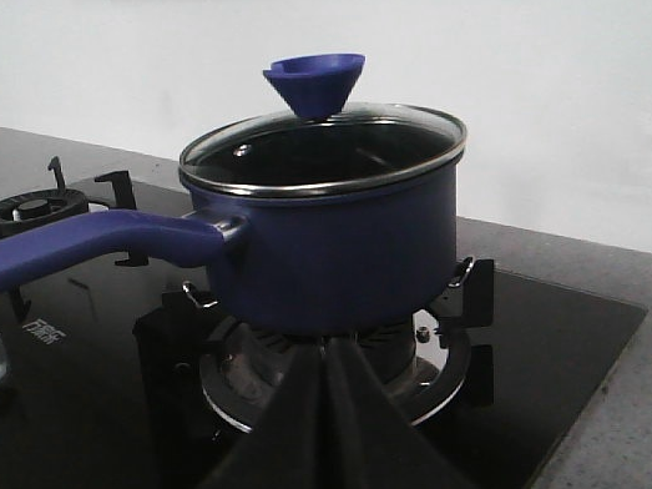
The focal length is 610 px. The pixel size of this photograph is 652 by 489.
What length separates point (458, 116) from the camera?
59.4 cm

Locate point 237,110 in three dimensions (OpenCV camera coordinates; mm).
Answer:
(-116, -176, 796)

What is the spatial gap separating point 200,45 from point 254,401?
22.17 inches

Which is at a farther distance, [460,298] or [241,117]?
[241,117]

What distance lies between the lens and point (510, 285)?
1.622ft

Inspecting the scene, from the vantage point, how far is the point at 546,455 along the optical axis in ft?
1.08

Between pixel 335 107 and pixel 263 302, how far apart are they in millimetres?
123

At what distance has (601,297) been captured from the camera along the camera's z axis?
465 mm

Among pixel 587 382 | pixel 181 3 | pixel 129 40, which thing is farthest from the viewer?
pixel 129 40

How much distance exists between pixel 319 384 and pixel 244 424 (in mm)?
277

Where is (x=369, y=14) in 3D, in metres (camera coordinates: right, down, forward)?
(0.044, -0.233, 0.611)

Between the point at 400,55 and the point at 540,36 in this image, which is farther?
the point at 400,55

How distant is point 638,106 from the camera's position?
1.620 ft

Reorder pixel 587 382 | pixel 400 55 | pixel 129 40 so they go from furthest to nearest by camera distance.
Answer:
1. pixel 129 40
2. pixel 400 55
3. pixel 587 382

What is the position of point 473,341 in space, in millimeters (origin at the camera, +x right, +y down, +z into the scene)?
(103, 67, 430)

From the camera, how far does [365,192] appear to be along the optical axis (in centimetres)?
29.4

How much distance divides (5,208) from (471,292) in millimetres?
544

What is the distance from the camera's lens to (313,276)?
311 millimetres

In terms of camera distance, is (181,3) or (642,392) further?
(181,3)

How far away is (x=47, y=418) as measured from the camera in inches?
15.51

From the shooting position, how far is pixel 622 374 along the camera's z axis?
0.39m

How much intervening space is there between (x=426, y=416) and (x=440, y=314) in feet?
0.30

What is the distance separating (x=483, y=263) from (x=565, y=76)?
222 millimetres
